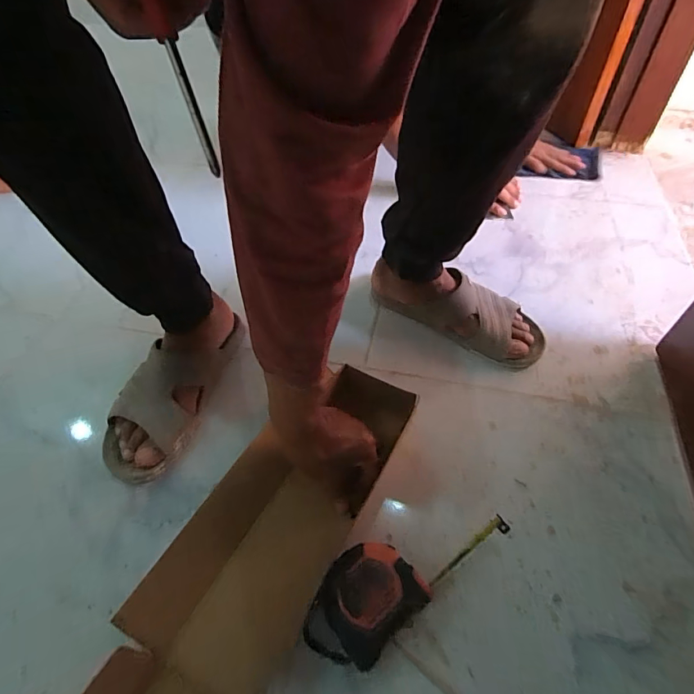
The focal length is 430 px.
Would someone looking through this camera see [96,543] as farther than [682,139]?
No

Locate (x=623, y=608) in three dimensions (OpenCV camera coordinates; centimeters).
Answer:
(26.8, 25.3, 41.5)

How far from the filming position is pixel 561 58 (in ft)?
1.030

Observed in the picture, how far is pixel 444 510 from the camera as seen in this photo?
485 mm

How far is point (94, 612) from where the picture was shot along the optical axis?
1.399ft

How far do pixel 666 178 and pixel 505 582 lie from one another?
922 millimetres

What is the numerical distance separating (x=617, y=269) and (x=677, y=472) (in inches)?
14.50

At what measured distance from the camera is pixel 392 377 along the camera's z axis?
1.998 ft

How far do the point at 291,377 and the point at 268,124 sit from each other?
20.5 cm

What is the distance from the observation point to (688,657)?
0.386m

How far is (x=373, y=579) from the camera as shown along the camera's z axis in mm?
393

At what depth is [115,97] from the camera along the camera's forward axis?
1.274 ft

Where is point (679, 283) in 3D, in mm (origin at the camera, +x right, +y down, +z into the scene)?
(546, -104, 704)

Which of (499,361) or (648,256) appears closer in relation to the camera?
(499,361)

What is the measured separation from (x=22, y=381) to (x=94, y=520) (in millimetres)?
280

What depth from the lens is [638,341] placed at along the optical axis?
627 millimetres

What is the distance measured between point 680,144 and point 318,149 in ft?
4.054

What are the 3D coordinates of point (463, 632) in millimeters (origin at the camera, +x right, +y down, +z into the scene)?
(111, 274, 412)

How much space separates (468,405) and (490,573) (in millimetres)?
201

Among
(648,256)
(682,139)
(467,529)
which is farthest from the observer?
(682,139)

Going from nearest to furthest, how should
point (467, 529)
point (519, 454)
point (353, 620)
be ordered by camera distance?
1. point (353, 620)
2. point (467, 529)
3. point (519, 454)

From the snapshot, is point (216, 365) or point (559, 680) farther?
point (216, 365)

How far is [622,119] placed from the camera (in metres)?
0.943
